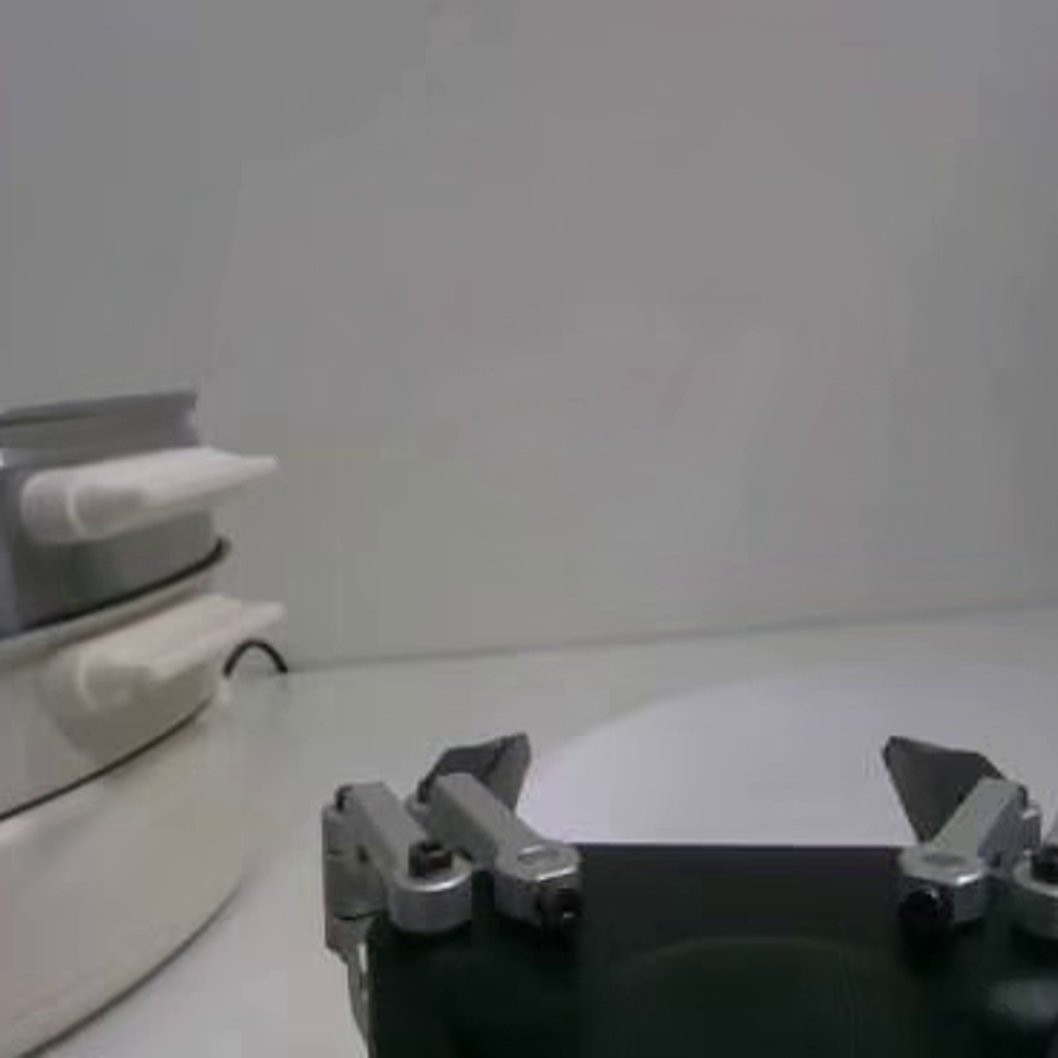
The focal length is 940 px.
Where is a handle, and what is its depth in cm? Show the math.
Location: (96, 501)
Opposite edges: (21, 513), (270, 472)
Size in pixels = sqrt((270 - 21)^2 + (513 - 472)^2) = 252 px
Physical size: about 8.8 cm
Depth = focal length * physical size / size in pixels = 940 * 8.8 / 252 = 32.8 cm
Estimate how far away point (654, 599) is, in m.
0.71
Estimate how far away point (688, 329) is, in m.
0.67
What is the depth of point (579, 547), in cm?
70.6
